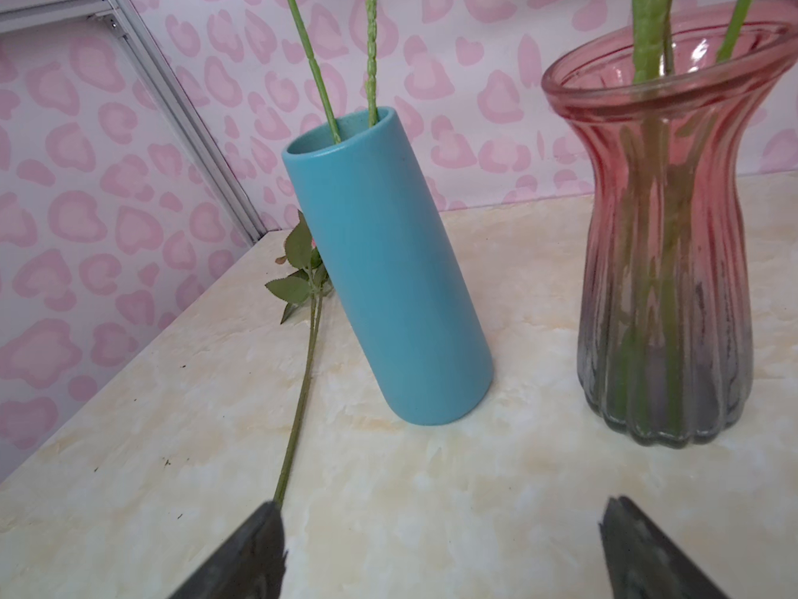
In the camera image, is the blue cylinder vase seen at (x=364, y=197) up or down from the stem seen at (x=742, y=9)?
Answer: down
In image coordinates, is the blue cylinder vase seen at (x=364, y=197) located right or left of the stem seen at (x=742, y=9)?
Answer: left
